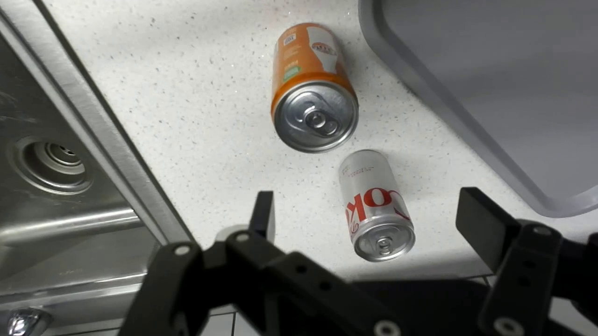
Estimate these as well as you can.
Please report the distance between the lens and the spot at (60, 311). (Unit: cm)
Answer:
Approx. 56.7 cm.
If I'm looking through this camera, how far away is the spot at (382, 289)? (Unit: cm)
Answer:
Approx. 9.0 cm.
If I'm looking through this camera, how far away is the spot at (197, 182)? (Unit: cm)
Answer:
Approx. 38.2 cm.
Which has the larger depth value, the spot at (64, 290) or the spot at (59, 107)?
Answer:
The spot at (64, 290).
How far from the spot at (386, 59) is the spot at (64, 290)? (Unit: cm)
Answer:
Approx. 59.8 cm.
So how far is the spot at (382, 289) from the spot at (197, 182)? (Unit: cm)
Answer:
Approx. 32.4 cm.
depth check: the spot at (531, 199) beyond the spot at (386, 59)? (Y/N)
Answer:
Y.
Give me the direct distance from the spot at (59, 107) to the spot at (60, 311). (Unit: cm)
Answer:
Approx. 42.5 cm.
